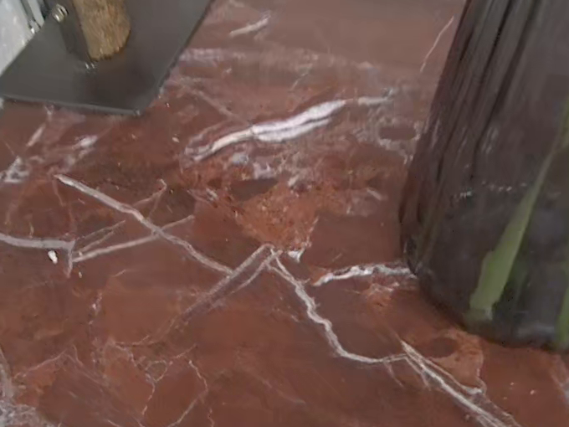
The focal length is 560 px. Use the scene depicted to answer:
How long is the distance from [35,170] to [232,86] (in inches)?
5.65

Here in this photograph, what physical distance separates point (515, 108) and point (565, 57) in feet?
0.061

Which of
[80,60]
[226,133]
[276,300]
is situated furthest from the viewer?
[80,60]

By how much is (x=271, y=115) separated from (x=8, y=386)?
0.214 metres

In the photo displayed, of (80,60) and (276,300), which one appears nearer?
(276,300)

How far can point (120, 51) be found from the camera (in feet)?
1.361

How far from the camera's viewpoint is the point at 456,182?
0.713 feet

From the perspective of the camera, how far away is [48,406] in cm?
25.2

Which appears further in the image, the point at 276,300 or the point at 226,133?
the point at 226,133

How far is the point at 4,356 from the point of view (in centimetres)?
26.9

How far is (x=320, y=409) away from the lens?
24.8 centimetres

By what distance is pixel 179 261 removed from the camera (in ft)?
0.979

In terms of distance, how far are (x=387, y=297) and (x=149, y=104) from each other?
203 millimetres

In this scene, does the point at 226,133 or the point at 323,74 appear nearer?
the point at 226,133

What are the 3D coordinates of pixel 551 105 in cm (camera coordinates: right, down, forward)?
(7.7, -3.1, 18.6)

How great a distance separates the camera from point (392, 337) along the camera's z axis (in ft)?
0.874

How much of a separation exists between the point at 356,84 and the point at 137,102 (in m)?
0.146

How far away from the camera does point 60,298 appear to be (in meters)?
0.288

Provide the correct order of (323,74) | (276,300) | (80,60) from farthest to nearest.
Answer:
(80,60), (323,74), (276,300)

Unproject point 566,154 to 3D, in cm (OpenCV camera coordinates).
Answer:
(8.6, -1.8, 19.8)

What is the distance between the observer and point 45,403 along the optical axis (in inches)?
9.95

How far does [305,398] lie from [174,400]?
0.058 m

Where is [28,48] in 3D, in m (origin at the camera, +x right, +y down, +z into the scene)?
(-0.212, -0.127, 0.428)
